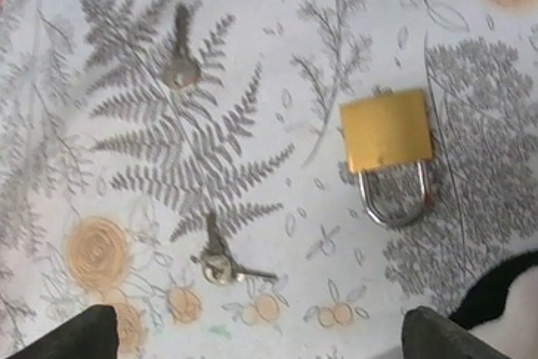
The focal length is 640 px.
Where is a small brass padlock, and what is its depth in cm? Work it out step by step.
Position in the image: (385, 120)
Edge pixels: (380, 95), (401, 226)
Size in pixels = √((401 - 380)² + (226 - 95)²) = 133 px
Real size ≈ 5.8 cm
Distance = focal length · real size / size in pixels = 640 · 5.8 / 133 = 27.9 cm
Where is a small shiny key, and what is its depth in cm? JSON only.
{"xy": [181, 73], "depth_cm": 32.2}
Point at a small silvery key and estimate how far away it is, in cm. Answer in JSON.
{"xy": [223, 272], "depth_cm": 31.4}
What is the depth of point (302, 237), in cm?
30.3
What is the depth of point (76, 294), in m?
0.344
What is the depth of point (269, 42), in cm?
30.7
